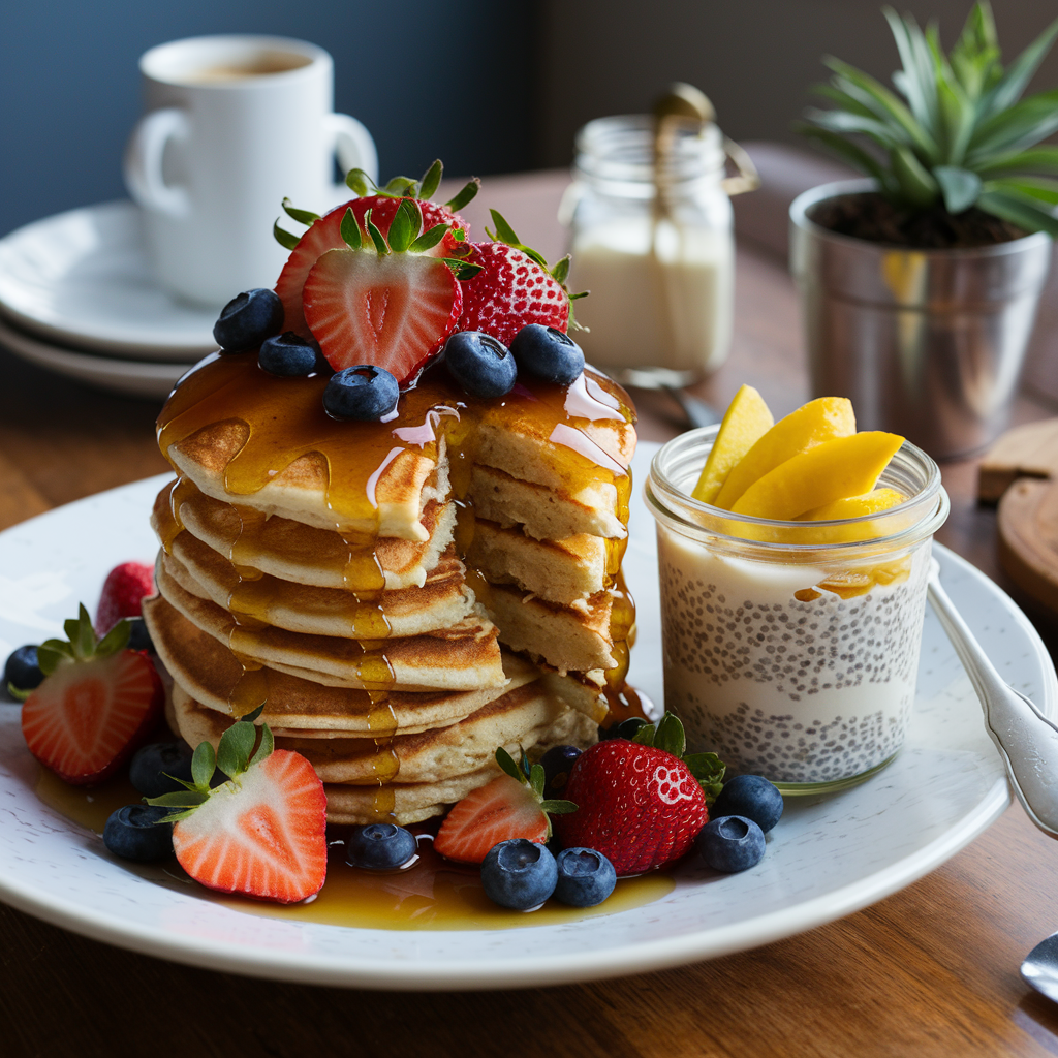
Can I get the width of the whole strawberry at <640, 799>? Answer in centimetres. 3.2 centimetres
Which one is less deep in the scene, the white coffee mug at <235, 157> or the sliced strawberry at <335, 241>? the sliced strawberry
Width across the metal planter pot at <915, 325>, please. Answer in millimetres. 91 millimetres
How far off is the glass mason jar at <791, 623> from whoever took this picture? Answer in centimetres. 45.2 centimetres
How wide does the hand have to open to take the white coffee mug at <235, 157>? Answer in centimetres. 8.3 centimetres
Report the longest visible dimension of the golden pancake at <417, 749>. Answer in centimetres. 10.2 centimetres
